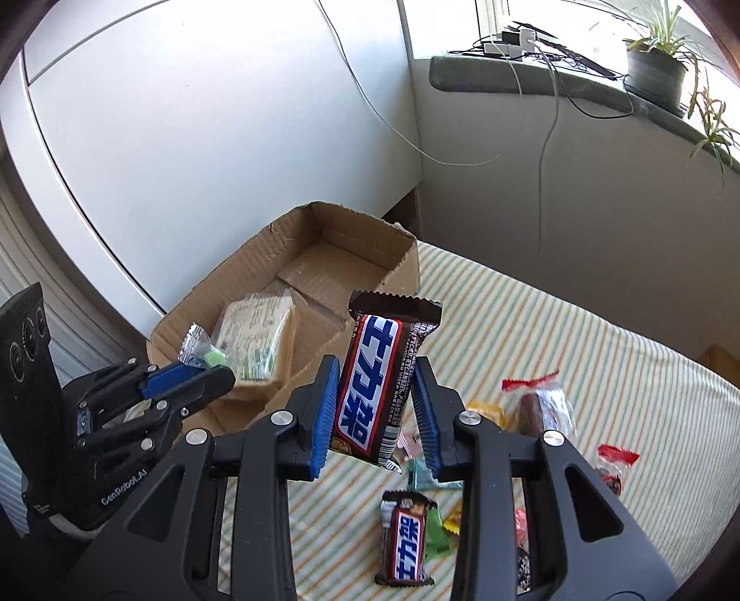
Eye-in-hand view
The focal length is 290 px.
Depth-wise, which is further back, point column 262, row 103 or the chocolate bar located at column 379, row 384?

Point column 262, row 103 is further away.

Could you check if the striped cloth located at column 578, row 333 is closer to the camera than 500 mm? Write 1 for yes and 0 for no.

1

